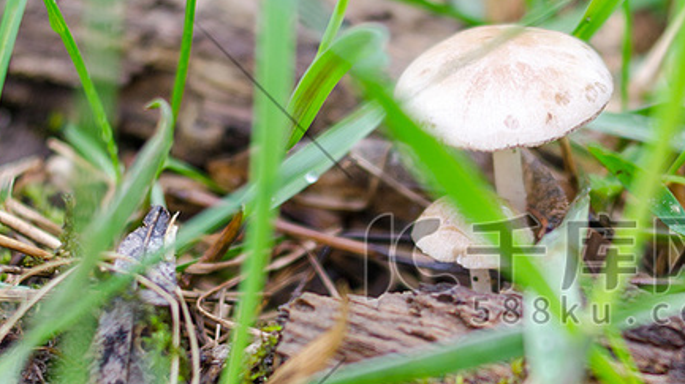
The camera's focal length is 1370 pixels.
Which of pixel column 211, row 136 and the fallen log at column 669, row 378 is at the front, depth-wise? fallen log at column 669, row 378
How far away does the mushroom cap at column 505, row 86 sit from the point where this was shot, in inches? 5.8
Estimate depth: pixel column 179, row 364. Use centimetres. 14.4
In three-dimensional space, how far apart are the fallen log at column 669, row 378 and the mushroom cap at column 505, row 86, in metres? 0.036
